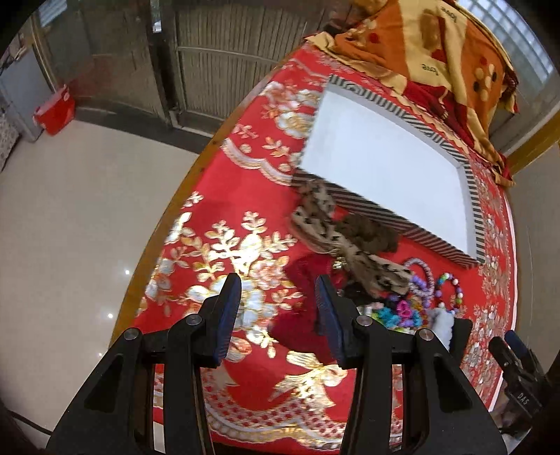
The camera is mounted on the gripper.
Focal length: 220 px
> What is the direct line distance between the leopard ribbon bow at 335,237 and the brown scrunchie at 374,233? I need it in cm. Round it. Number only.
4
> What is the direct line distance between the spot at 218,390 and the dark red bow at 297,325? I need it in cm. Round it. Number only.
10
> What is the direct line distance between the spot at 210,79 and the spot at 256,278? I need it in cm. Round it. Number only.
104
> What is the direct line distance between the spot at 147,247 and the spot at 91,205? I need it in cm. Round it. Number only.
125
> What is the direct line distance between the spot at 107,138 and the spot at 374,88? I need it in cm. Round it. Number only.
162
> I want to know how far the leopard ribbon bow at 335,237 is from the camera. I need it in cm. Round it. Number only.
20
